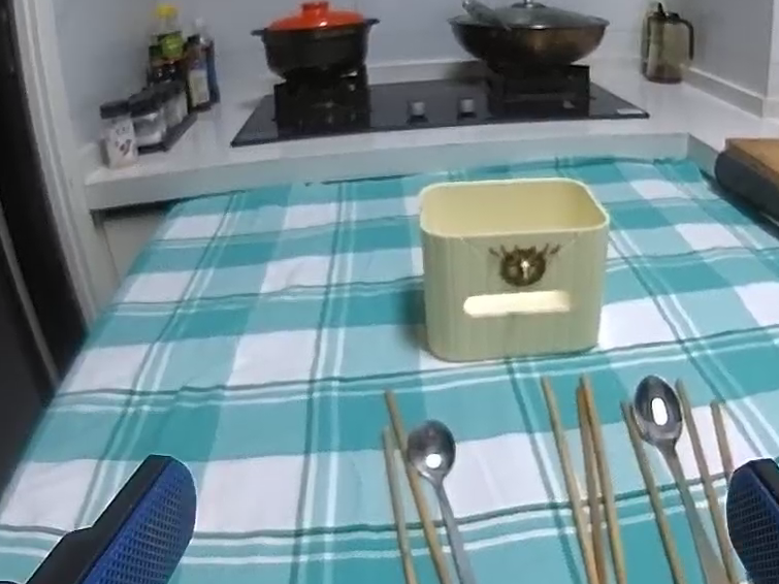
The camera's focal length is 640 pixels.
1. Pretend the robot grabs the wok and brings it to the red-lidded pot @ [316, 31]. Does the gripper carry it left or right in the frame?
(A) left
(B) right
A
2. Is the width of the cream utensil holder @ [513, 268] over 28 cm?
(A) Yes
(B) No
B
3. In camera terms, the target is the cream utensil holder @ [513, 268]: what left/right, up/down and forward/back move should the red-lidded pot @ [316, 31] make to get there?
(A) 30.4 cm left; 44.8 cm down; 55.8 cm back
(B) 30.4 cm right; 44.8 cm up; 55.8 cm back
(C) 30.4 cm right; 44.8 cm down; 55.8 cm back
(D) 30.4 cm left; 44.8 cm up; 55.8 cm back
C
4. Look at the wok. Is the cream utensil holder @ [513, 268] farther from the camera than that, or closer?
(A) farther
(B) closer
B
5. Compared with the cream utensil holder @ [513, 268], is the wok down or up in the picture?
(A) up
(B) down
A
